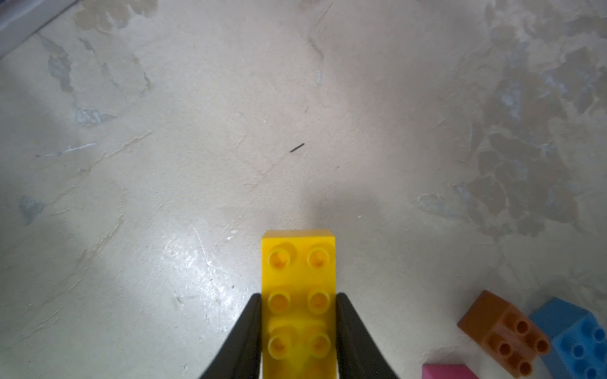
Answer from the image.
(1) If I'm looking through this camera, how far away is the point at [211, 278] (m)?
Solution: 0.148 m
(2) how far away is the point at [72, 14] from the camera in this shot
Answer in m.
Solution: 0.149 m
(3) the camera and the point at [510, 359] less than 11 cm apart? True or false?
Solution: False
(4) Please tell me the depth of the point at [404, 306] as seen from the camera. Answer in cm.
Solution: 15.1 cm
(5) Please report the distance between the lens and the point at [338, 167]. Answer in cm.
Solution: 15.2 cm
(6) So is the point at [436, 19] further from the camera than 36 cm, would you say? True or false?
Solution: False
